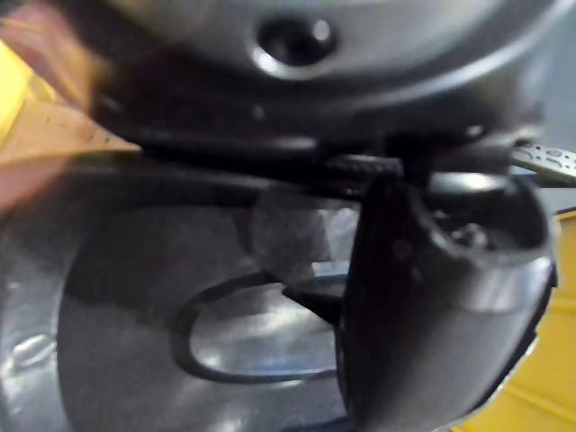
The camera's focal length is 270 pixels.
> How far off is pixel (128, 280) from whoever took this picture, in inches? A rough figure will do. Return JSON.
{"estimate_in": 3}
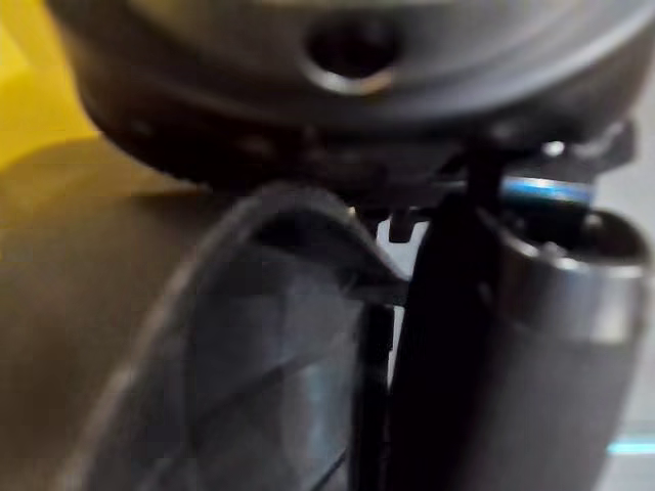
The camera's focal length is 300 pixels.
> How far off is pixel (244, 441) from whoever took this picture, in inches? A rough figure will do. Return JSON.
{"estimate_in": 3}
